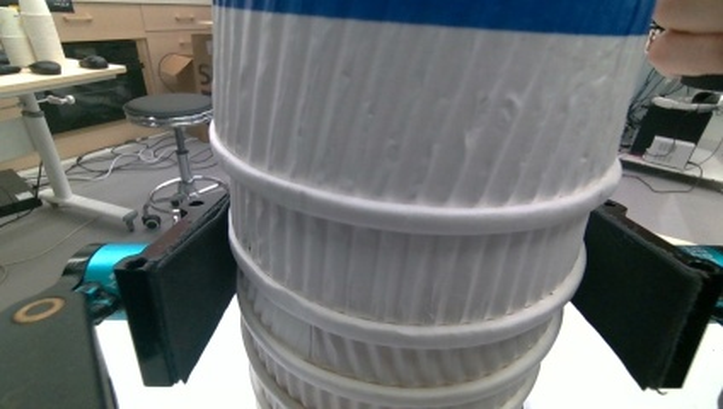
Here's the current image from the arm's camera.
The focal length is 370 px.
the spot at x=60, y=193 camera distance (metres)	1.57
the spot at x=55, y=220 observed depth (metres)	1.58
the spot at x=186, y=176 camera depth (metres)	1.58
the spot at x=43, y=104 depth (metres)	1.94
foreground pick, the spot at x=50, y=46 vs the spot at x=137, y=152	spot at x=50, y=46
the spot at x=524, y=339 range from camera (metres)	0.06
